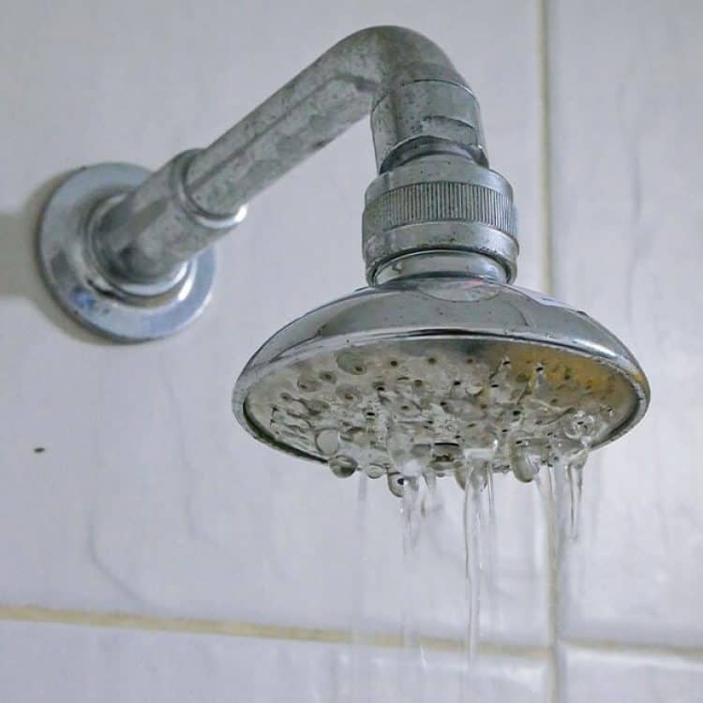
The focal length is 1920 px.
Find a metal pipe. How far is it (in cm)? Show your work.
Location: (203, 192)
Opposite edges: (42, 263), (481, 132)
Size in pixels = sqrt((481 - 42)^2 + (263 - 132)^2) = 458 px
Real size: about 10.7 cm
Depth = focal length * real size / size in pixels = 1920 * 10.7 / 458 = 44.9 cm
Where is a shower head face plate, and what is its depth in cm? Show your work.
Location: (440, 378)
Opposite edges: (237, 383), (642, 375)
Size in pixels = sqrt((642 - 237)^2 + (383 - 375)^2) = 405 px
Real size: about 8.2 cm
Depth = focal length * real size / size in pixels = 1920 * 8.2 / 405 = 38.9 cm
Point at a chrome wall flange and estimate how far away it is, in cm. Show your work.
Location: (96, 281)
Opposite edges: (52, 193), (172, 332)
Size in pixels = sqrt((172 - 52)^2 + (332 - 193)^2) = 184 px
Real size: about 5.1 cm
Depth = focal length * real size / size in pixels = 1920 * 5.1 / 184 = 53.2 cm
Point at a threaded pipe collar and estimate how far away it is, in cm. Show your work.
Location: (440, 214)
Opposite edges: (365, 214), (515, 214)
Size in pixels = 515 - 365 = 150 px
Real size: about 3.1 cm
Depth = focal length * real size / size in pixels = 1920 * 3.1 / 150 = 39.7 cm
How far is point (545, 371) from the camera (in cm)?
38.7
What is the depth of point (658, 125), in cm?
65.5
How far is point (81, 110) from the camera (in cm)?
55.6
